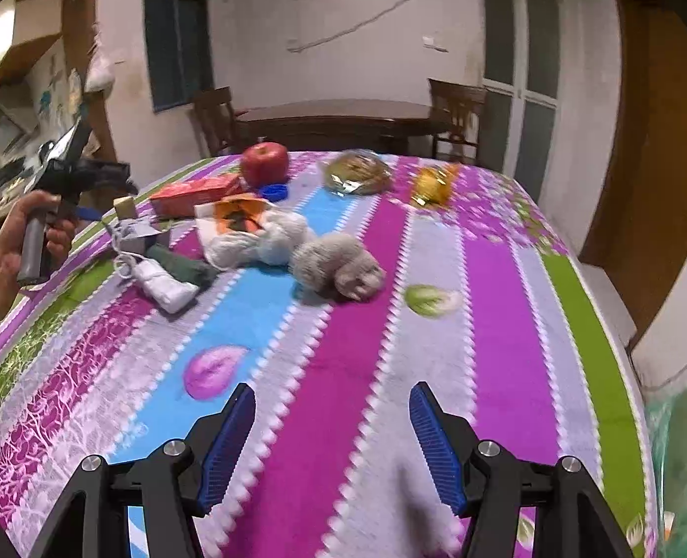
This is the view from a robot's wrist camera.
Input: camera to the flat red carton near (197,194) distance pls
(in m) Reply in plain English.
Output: The camera is separated from the flat red carton near (197,194) by 0.353 m.
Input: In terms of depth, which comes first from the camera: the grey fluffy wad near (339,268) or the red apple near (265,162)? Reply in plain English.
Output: Comparing the grey fluffy wad near (339,268) and the red apple near (265,162), the smaller distance from the camera belongs to the grey fluffy wad.
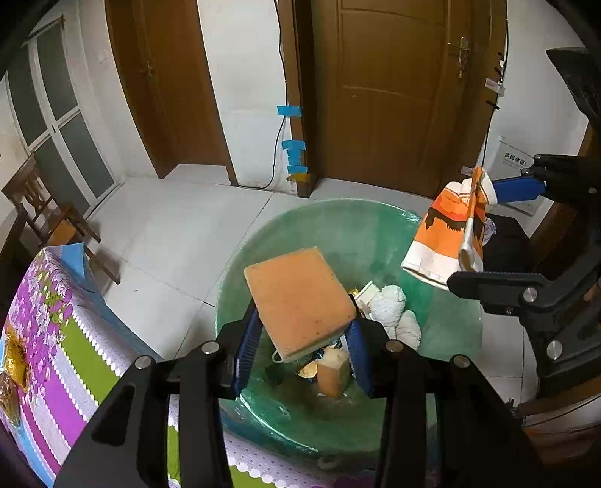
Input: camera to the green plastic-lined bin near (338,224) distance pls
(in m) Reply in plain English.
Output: The camera is separated from the green plastic-lined bin near (338,224) by 0.281 m.
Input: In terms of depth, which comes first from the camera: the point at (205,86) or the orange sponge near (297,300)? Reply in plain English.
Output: Comparing the point at (205,86) and the orange sponge near (297,300), the smaller distance from the camera belongs to the orange sponge near (297,300).
